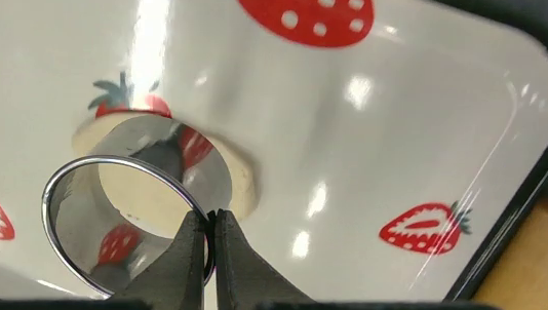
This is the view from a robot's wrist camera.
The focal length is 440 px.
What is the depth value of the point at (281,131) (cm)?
23.6 centimeters
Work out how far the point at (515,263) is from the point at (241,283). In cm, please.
18.7 centimeters
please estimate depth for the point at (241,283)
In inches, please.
3.3 inches
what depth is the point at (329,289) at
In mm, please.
266 millimeters
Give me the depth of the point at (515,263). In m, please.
0.225 meters
